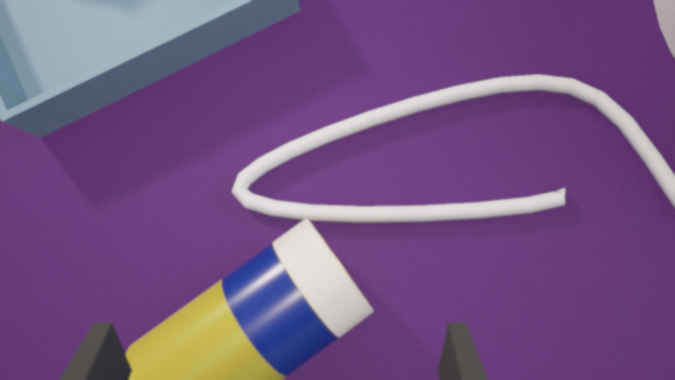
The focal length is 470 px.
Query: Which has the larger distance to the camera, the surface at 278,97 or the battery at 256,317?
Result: the surface at 278,97
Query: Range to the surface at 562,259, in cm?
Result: 15.2 cm
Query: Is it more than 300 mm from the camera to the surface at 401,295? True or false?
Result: false
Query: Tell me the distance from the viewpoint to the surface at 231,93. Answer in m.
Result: 0.164 m
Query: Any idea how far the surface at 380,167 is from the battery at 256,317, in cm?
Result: 6.6 cm
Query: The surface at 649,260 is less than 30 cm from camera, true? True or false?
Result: true
